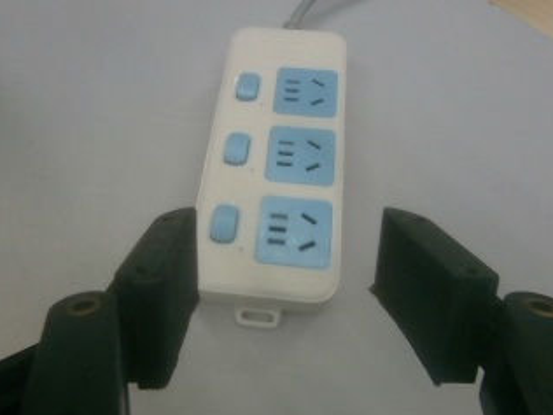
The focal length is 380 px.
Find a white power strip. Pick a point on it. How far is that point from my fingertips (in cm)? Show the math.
Where the fingertips would meet: pixel (284, 232), depth ≈ 11.2 cm
White power strip: pixel (270, 205), depth ≈ 18.5 cm
Ahead = object depth − fingertip depth = 18.5 − 11.2 = 7.3 cm
Right of the fingertips ≈ -0.1 cm
Down from the fingertips ≈ -0.9 cm
Distance = √(ahead² + right² + down²) = √(7.3² + (-0.1)² + (-0.9)²) = 7.4 cm
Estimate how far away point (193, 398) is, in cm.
17.8
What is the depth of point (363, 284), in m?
0.198
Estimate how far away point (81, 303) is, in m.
0.069
